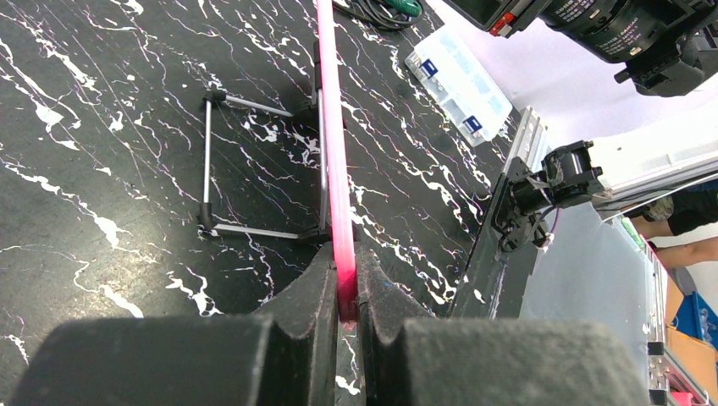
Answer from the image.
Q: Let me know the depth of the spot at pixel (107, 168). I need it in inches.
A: About 12.3 in.
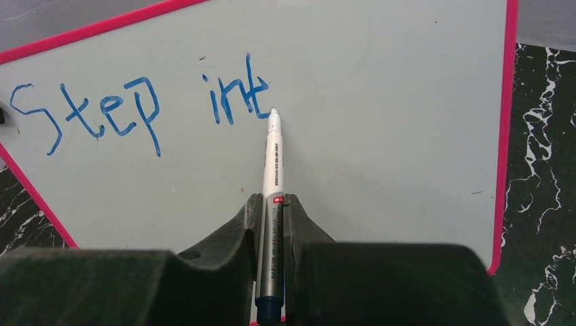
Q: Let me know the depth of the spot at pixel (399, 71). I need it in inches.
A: About 7.0 in.
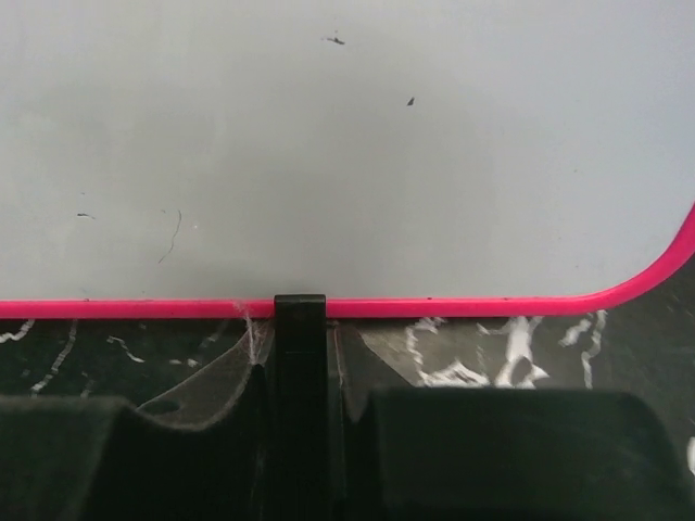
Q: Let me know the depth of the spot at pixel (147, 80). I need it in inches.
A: About 4.3 in.
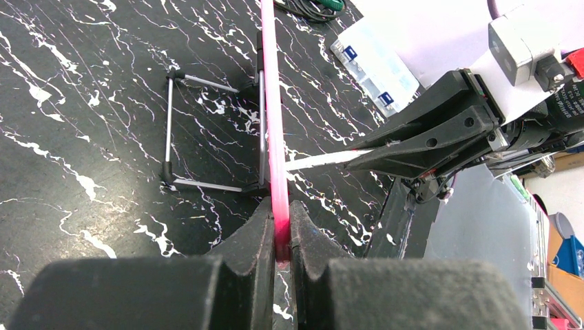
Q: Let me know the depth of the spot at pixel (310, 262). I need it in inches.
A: About 2.7 in.
